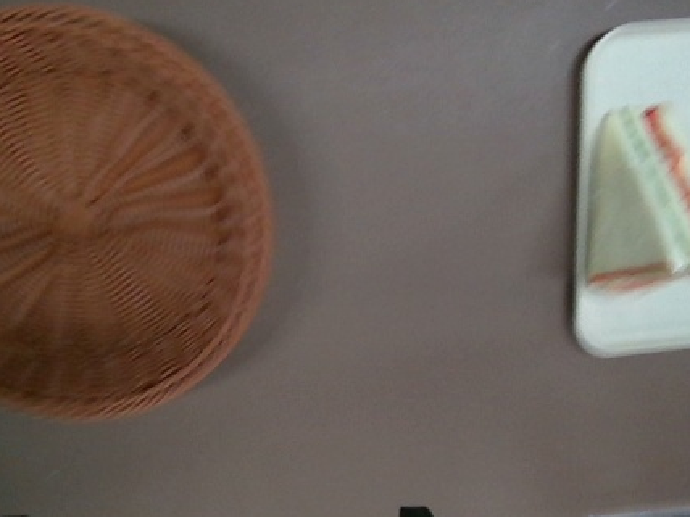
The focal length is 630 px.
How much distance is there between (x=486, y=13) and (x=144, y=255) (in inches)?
12.58

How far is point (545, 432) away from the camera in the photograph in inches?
22.36

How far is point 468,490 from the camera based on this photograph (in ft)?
1.88

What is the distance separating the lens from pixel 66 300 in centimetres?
48.8

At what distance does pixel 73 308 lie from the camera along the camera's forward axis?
1.605 feet

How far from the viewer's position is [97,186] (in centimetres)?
46.9

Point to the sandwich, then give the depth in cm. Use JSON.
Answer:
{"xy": [655, 202], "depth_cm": 47.8}

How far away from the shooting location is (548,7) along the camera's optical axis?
49.0cm

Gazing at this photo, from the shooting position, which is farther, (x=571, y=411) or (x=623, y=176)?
(x=571, y=411)

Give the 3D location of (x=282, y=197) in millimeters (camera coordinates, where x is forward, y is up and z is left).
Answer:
(497, 48, 50)

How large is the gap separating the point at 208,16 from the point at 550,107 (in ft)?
0.89

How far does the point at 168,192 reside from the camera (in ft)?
1.56

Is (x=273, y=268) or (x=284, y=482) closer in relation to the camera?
(x=273, y=268)

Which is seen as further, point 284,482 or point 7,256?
point 284,482

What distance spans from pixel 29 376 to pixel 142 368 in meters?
0.09

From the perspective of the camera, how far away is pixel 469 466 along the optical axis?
1.861 ft

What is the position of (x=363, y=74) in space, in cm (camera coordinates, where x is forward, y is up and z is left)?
(48.5, 13.9, -1.3)

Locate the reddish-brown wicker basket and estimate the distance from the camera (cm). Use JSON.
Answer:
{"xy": [62, 211], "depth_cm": 47.2}

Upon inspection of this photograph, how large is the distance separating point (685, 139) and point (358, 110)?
0.870 feet
